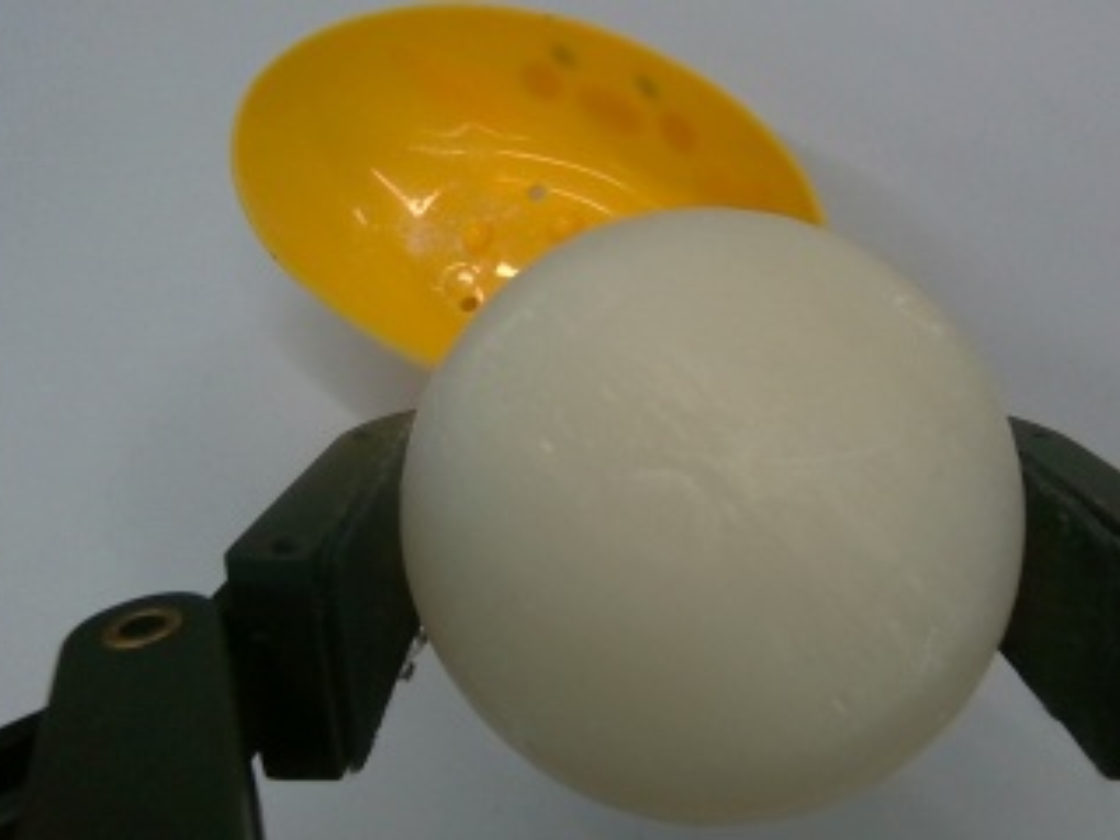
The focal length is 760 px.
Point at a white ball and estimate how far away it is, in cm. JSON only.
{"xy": [712, 516], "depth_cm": 6.9}
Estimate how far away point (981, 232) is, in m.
0.18
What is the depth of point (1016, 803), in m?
0.14
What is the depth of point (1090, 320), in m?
0.17
